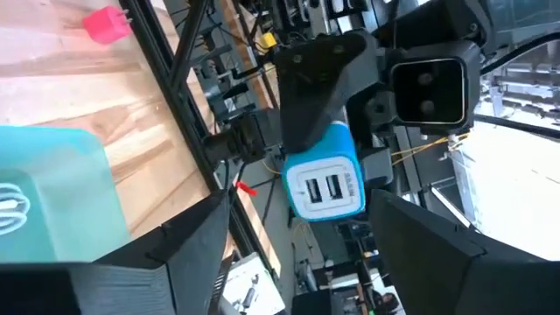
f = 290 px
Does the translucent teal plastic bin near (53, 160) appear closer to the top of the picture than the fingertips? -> Yes.
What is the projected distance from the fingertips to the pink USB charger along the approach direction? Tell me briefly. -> About 30 cm, forward only.
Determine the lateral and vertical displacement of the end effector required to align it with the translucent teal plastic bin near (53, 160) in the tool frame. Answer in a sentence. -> The gripper should go 19 cm left and 3 cm down.
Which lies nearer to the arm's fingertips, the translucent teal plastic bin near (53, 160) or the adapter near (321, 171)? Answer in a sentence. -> The adapter is nearer.
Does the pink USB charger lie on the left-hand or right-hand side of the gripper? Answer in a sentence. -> I'm going with left.
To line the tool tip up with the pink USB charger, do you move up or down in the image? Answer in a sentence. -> Go up.
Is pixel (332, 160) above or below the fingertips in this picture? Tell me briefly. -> In the picture, pixel (332, 160) is above the fingertips.
